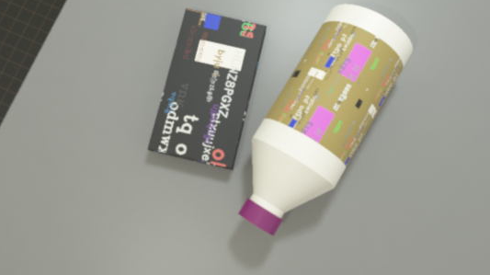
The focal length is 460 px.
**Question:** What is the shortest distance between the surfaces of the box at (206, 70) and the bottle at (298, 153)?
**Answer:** 1.3 cm

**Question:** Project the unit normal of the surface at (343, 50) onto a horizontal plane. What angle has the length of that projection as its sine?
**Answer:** 19°

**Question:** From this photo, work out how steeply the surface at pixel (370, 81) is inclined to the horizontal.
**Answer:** 28°

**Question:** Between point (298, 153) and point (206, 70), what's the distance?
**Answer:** 10.9 cm

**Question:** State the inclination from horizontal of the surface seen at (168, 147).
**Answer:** 1°

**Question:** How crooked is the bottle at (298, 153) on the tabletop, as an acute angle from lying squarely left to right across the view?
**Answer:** 58°

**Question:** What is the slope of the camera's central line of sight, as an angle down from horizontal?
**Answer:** 83°

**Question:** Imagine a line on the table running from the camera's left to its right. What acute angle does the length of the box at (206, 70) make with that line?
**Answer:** 77°

